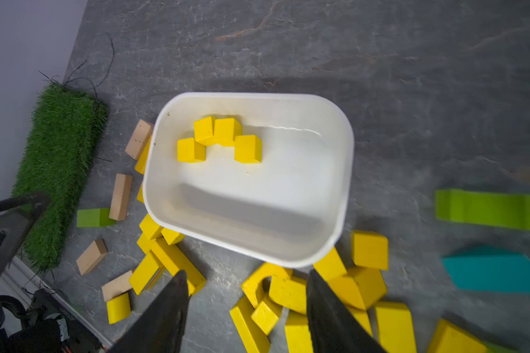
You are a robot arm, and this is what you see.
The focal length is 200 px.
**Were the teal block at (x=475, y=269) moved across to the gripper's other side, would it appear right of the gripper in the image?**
no

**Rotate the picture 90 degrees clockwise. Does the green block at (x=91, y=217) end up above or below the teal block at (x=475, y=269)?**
above

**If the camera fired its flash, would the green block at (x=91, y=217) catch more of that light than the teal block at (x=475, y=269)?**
no

